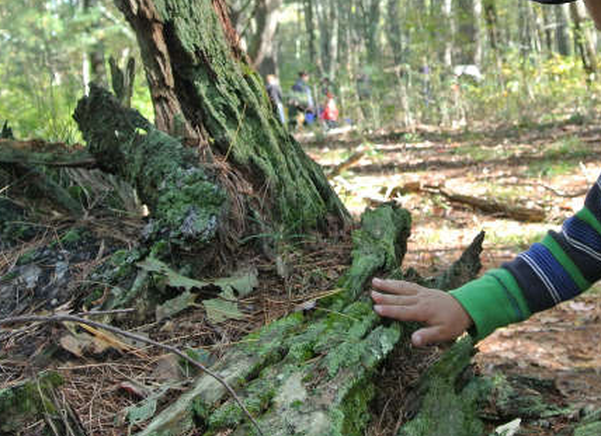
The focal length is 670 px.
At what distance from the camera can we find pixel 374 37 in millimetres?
32773

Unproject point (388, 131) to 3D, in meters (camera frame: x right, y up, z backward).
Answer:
(2.08, 2.06, -15.57)

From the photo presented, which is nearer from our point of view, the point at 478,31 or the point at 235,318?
the point at 235,318

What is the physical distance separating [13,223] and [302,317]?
1.24m

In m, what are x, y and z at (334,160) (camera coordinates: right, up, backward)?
(0.55, 0.92, -10.53)

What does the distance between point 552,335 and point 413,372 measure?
2334 millimetres

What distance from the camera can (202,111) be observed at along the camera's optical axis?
2.62m

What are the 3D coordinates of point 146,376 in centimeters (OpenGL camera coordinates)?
(-38, -40, -169)

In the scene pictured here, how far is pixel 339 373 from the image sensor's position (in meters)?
1.63

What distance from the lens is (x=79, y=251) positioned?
2276mm

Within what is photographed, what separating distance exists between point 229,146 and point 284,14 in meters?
21.0

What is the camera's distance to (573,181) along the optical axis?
690 centimetres

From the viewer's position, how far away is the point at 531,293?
1837 millimetres

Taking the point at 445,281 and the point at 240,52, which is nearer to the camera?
the point at 445,281

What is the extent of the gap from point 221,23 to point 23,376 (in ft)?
5.45

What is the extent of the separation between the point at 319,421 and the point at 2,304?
1149mm

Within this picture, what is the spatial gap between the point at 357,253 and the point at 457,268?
0.42m

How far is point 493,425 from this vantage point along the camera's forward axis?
2219mm

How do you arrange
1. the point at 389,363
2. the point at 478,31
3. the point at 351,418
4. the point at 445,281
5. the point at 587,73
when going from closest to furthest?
the point at 351,418
the point at 389,363
the point at 445,281
the point at 587,73
the point at 478,31

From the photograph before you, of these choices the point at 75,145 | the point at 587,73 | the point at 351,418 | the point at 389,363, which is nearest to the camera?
the point at 351,418

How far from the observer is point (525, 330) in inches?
161

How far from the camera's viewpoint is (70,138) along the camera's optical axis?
3415mm
